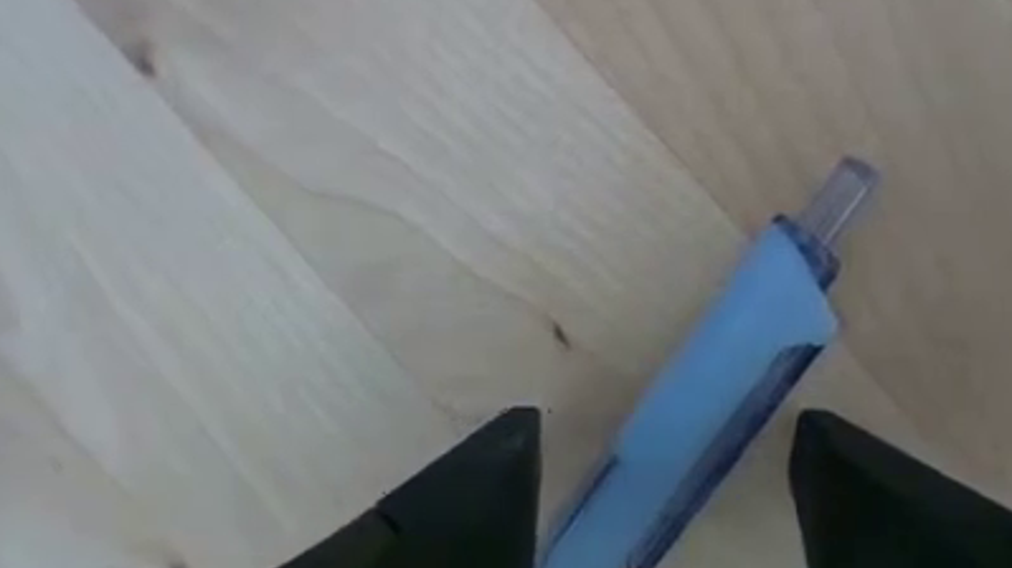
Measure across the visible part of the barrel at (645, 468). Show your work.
Actual span ≈ 1.4 cm
Edge pixels: (614, 444), (696, 508)
Apparent span = √((696 − 614)² + (508 − 444)²) = 104 px
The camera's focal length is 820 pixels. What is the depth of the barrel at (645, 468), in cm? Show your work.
Distance = focal length × actual span / apparent span = 820 × 1.4 / 104 = 11.0 cm
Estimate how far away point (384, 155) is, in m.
0.108
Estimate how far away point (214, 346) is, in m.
0.115
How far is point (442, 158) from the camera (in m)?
0.107
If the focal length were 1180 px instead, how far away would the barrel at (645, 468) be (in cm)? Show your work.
Distance = focal length × actual span / apparent span = 1180 × 1.4 / 104 = 15.9 cm
